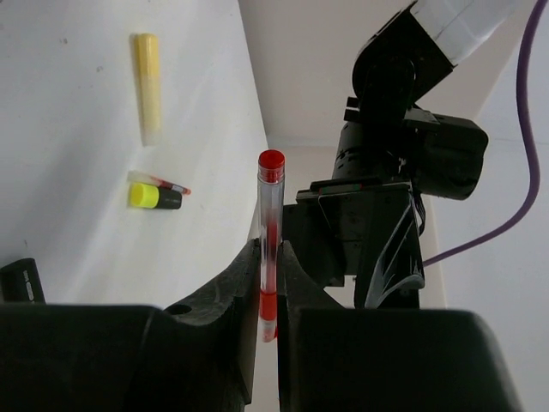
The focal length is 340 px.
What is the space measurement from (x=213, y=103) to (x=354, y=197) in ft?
1.361

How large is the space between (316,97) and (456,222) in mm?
491

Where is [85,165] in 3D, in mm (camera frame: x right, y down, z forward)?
(-178, -35, 302)

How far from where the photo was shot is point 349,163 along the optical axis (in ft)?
0.909

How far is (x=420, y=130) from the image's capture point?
0.277 meters

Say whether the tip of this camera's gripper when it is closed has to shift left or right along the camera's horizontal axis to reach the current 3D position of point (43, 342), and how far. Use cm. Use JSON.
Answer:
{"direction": "left", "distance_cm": 1.7}

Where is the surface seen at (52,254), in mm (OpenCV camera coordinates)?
(-190, 42, 276)

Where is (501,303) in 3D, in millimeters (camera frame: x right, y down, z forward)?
(531, 241, 805)

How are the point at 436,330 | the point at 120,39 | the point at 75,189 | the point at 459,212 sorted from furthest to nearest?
the point at 459,212, the point at 120,39, the point at 75,189, the point at 436,330

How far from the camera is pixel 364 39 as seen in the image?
710 millimetres

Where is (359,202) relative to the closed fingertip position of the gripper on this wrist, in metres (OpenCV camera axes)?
(0.058, -0.020, 0.077)

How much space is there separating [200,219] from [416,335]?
0.555 meters

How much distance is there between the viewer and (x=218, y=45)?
559 mm

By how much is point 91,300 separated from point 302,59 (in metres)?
0.665

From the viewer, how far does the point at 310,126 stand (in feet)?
3.170

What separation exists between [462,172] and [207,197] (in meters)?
0.416

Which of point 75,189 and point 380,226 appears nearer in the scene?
point 380,226

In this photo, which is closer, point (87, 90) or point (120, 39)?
point (87, 90)

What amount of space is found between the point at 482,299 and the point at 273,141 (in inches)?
27.87

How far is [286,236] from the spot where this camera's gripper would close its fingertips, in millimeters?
76

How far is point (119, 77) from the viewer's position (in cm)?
33.4

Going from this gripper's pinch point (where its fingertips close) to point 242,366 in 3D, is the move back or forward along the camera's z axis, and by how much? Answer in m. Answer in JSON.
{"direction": "back", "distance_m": 0.078}

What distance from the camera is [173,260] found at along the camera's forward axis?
0.488 meters

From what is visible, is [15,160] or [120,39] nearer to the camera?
[15,160]

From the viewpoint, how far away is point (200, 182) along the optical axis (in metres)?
0.550

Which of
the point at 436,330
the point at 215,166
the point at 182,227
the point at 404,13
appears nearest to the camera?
the point at 436,330

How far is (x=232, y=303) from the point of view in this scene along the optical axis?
0.257ft
